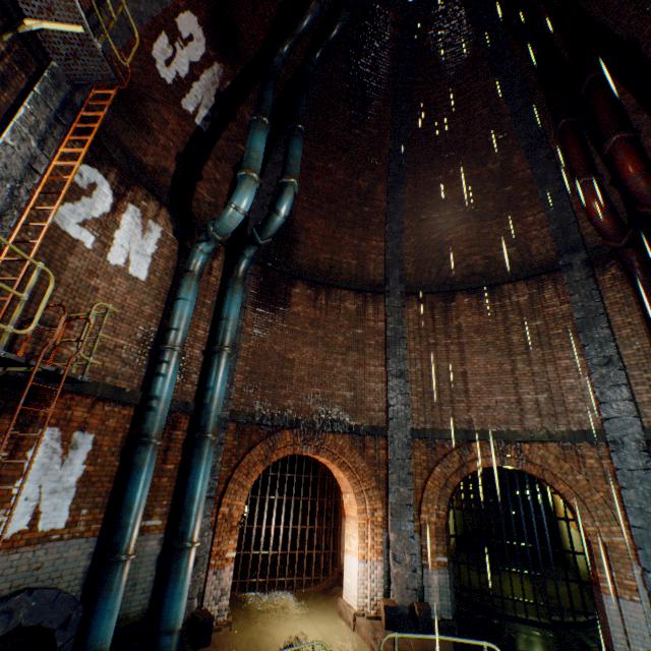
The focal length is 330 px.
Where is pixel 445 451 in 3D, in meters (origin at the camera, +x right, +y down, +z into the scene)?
(3.54, 3.72, 9.65)

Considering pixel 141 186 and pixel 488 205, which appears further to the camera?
pixel 488 205

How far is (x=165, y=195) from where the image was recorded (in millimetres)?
8406

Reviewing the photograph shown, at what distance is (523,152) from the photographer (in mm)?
10852

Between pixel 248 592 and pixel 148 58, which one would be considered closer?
pixel 148 58

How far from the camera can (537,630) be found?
925 centimetres

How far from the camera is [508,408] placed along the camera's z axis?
9500 mm

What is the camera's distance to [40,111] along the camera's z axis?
5426 mm

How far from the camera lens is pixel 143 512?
268 inches

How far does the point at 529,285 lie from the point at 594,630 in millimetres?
9690

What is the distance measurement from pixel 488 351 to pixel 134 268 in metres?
10.2

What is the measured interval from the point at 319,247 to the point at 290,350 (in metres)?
4.20

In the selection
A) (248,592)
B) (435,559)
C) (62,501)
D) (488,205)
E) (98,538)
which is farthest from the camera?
(488,205)

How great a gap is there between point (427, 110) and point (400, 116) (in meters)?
1.01

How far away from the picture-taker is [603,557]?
7.42 meters

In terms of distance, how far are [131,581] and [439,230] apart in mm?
13279

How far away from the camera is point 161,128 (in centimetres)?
841

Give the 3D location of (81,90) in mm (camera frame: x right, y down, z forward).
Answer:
(-4666, -4510, 6234)

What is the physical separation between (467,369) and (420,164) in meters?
7.87

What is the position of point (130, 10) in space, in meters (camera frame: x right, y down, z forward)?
(-4.14, -6.69, 6.92)

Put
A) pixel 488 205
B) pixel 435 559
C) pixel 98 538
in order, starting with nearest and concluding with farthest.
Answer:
pixel 98 538 → pixel 435 559 → pixel 488 205

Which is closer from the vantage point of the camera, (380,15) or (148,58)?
(148,58)

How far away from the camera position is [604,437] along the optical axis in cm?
797
